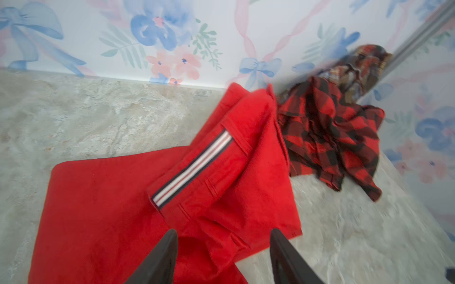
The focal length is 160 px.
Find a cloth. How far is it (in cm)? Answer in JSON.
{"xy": [356, 73], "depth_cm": 48.5}
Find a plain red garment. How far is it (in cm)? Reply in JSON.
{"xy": [212, 188], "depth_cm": 20.0}
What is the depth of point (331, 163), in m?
0.397
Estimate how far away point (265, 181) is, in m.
0.195
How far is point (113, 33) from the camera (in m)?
0.365
